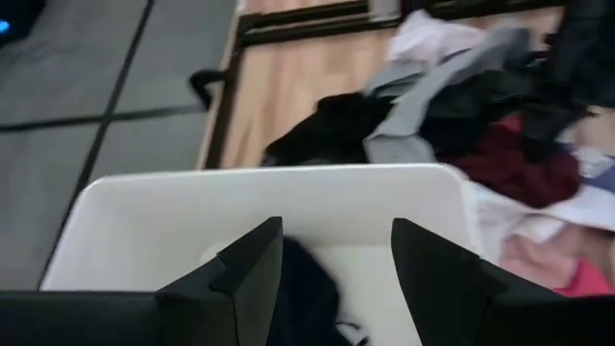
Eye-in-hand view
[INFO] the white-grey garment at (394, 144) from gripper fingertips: 30.8 cm.
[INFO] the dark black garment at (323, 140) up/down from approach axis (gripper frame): Down by 5.5 cm.
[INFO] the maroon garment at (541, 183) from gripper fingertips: 36.3 cm.
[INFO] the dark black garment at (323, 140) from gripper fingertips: 36.6 cm.
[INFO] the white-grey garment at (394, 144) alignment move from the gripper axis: Right by 9.5 cm; down by 4.2 cm.
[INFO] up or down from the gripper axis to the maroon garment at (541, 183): Down.
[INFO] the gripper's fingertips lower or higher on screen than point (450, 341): Higher.
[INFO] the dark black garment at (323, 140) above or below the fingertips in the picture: Above.
